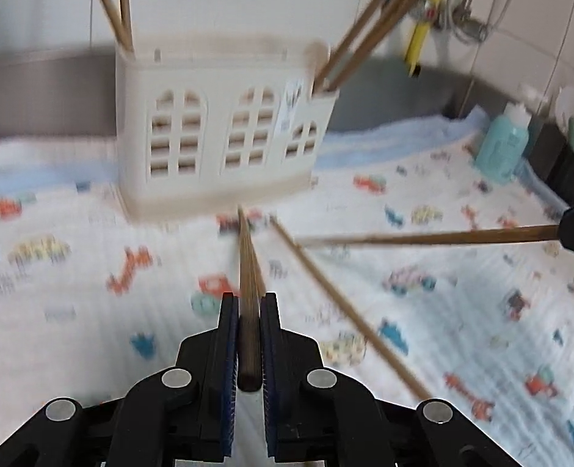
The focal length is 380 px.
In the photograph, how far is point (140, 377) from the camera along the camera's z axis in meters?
0.201

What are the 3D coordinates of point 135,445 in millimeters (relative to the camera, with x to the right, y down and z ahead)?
(-27, 40, 58)

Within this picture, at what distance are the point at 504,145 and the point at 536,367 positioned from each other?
36.4 cm

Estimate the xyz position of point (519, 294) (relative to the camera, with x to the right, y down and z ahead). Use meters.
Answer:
(0.243, 0.067, 0.335)

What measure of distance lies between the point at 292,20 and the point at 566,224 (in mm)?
382

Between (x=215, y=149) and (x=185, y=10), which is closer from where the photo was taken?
(x=215, y=149)

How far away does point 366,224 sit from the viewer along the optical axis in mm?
367

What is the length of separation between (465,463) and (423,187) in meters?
0.426

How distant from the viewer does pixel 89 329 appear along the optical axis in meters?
0.213

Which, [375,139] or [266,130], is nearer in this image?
[266,130]

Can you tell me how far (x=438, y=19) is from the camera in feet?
1.621

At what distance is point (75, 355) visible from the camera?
0.197 metres

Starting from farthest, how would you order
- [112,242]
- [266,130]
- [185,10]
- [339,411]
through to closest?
1. [185,10]
2. [266,130]
3. [112,242]
4. [339,411]

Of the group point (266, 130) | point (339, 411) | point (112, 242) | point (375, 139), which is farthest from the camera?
point (375, 139)

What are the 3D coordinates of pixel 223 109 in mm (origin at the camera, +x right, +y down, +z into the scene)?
(-46, -90, 262)

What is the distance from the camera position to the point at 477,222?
0.420m

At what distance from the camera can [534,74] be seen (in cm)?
51.6

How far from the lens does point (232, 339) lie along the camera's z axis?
9.8 centimetres

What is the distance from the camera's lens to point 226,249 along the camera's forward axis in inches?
11.77

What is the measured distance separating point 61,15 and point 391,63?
1.414 ft

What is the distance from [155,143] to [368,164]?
0.287 meters
